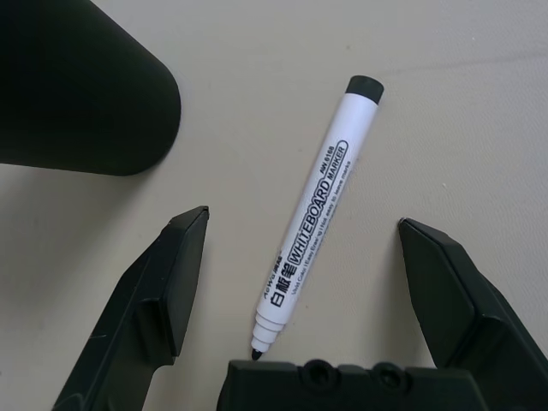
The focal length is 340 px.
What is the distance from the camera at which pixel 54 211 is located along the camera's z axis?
0.19 meters

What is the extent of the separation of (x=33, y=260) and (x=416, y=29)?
0.22 metres

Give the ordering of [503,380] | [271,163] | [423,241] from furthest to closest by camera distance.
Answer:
1. [271,163]
2. [423,241]
3. [503,380]

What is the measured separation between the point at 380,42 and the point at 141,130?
0.340 ft

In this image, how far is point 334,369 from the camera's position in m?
0.06

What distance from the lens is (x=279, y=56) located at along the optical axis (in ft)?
0.49

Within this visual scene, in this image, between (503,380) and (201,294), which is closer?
(503,380)

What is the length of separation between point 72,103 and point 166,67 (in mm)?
68

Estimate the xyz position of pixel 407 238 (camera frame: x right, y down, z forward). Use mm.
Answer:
(48, 12, 123)

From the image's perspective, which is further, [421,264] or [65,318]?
[65,318]

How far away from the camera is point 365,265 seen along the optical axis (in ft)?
0.44

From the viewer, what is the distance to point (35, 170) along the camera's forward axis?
0.20 metres

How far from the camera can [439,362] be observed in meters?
0.09

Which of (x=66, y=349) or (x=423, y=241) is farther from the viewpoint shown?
(x=66, y=349)

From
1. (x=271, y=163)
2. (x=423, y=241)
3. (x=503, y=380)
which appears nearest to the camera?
(x=503, y=380)

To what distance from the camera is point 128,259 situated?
170mm

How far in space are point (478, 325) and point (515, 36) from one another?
0.10m

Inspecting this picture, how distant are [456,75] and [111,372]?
14.2cm

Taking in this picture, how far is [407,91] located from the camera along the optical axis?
13.2 cm

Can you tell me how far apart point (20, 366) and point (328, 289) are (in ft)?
0.57

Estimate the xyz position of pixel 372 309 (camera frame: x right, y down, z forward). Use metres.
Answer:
(0.039, 0.040, 0.133)

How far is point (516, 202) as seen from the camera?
0.12 meters

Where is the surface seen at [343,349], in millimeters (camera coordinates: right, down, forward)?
(28, 57, 135)
